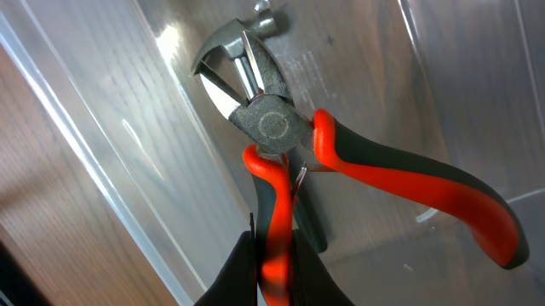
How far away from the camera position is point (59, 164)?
239 mm

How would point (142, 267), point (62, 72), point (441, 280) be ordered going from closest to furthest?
point (62, 72) < point (441, 280) < point (142, 267)

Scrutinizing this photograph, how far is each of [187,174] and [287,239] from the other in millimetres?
166

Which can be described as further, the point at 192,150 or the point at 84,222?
the point at 84,222

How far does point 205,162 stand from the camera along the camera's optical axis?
0.737 ft

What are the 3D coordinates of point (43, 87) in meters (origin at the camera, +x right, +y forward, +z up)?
(-0.181, 0.219, 0.051)

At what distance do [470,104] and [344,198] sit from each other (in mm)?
111

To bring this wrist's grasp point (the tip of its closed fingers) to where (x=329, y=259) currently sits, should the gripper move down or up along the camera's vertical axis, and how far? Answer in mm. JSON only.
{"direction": "down", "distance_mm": 60}

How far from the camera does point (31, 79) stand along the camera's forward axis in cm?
21.7

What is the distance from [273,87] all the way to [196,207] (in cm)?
18.1

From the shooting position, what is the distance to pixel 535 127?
0.191 meters

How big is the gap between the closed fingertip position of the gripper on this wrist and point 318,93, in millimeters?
134

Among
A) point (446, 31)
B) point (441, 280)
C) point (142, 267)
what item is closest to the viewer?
point (446, 31)

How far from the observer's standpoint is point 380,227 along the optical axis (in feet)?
0.744

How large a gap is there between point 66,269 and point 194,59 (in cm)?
25.2

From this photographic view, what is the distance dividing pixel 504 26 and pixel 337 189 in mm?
152

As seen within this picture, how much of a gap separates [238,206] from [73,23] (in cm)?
18.6

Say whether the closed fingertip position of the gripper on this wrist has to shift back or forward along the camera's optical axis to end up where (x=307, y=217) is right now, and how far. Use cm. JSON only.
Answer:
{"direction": "forward", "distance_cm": 13.2}

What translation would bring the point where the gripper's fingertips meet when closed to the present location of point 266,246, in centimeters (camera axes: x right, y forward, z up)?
(-0.1, -1.5, 0.7)

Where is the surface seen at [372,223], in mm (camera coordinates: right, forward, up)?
(84, 227, -59)

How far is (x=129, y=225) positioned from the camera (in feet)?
0.827

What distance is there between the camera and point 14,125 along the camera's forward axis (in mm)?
232

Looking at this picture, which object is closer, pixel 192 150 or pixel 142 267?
pixel 192 150

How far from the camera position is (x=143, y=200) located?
24.2 centimetres

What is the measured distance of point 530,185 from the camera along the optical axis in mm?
204

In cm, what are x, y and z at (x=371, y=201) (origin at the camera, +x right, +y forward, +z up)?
(8.1, 22.0, -4.0)

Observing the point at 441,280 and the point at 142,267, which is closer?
the point at 441,280
